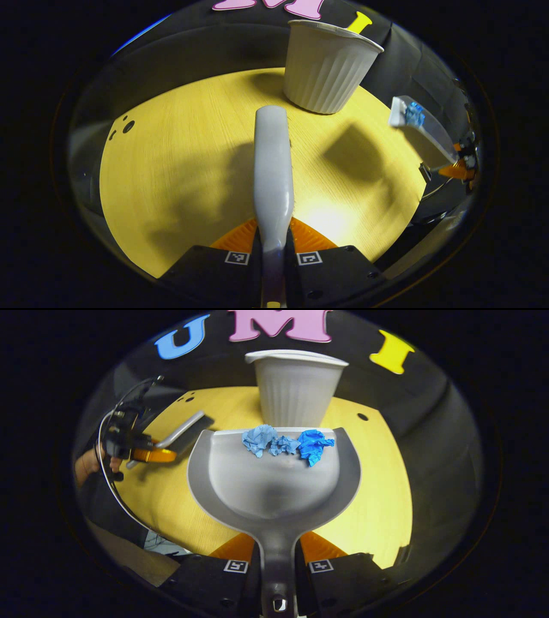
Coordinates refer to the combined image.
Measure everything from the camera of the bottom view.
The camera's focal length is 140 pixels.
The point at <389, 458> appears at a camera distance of 30cm.
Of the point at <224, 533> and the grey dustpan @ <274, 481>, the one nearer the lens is the grey dustpan @ <274, 481>.
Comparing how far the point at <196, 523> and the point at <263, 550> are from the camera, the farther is the point at <196, 523>.
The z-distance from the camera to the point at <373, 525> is 21cm.
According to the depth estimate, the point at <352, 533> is 21cm from the camera.
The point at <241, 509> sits 16cm from the camera.
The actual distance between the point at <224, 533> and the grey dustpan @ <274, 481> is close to 16cm.
